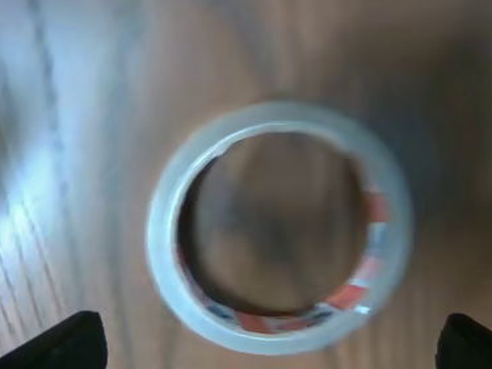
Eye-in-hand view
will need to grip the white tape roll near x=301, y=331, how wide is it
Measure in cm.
10.2
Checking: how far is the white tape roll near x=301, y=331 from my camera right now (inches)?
6.4
